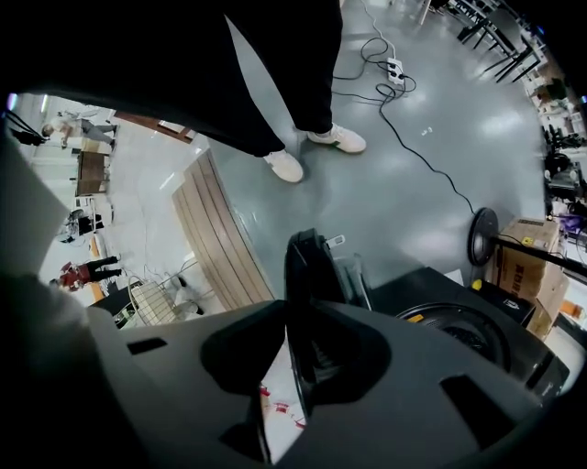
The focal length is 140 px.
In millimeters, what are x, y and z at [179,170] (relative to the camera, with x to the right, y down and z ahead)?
(-1137, -596, 1052)

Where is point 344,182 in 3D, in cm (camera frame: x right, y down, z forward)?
(23.1, -23.5, 62.2)

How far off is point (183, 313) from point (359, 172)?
1.930 m

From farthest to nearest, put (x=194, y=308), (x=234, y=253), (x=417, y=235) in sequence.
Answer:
(x=194, y=308), (x=234, y=253), (x=417, y=235)

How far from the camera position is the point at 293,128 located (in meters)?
0.608

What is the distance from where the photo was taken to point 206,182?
81.1 cm

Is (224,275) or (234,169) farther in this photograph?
(224,275)

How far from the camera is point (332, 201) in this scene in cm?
64.4

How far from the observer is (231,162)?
0.664 metres

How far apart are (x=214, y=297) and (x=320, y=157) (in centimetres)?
141.5

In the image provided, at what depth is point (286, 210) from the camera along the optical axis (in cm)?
67.5

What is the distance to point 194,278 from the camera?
1.144m

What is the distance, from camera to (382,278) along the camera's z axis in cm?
66.9

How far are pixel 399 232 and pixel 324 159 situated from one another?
0.529m

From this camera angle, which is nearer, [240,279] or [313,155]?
[313,155]

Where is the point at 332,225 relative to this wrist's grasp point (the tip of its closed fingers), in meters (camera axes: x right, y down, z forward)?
(0.184, -0.082, 0.556)

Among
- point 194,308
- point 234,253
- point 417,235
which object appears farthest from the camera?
point 194,308

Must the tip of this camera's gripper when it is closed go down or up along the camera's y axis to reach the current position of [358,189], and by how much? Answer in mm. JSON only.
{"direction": "up", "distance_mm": 258}

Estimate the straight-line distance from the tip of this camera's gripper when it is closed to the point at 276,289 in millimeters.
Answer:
704

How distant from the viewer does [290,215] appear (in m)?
0.678

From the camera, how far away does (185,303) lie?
114.7cm

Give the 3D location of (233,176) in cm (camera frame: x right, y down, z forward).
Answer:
(-33.5, -29.8, 67.7)

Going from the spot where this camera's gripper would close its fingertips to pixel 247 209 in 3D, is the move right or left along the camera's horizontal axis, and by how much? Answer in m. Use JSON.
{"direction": "left", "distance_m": 0.248}

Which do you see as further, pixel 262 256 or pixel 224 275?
pixel 224 275

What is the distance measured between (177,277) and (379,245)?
1.864 m

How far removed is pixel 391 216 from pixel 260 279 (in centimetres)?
83.9

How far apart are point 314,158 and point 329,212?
0.274 metres
